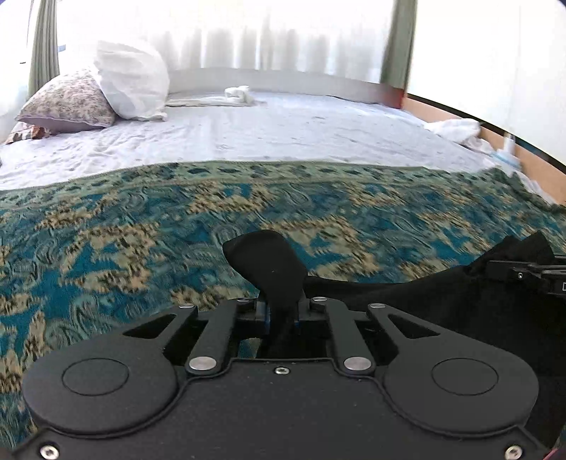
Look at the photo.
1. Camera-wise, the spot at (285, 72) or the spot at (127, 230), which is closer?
That's the spot at (127, 230).
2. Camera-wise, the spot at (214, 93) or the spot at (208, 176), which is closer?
That's the spot at (208, 176).
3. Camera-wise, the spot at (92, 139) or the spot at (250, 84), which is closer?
That's the spot at (92, 139).
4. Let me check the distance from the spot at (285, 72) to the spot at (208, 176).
It's about 125.2 centimeters.
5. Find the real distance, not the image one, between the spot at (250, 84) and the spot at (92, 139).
I'd say 101.1 centimeters.
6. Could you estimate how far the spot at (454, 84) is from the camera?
I'd estimate 102.2 centimeters.
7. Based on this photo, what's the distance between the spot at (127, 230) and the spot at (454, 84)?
Approximately 150.6 centimeters.
